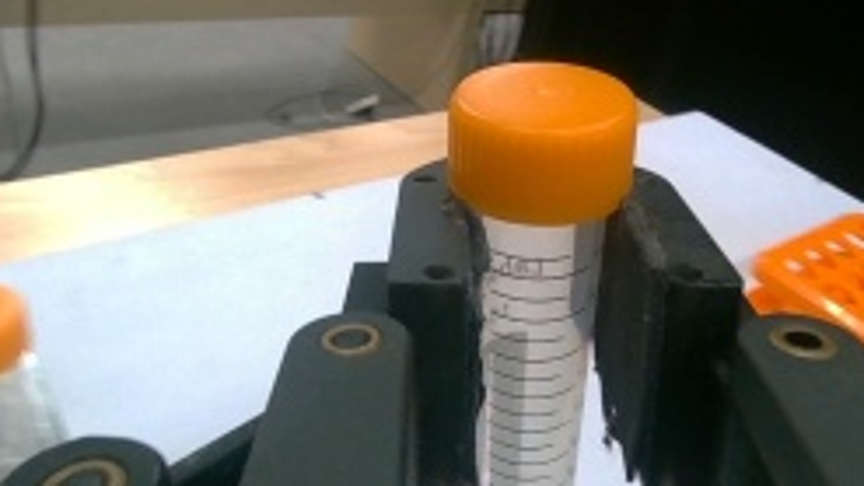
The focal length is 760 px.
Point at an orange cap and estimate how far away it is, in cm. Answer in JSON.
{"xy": [540, 152], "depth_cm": 8.5}
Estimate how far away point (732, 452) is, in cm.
7.7
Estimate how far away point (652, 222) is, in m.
0.090
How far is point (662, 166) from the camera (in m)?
0.578
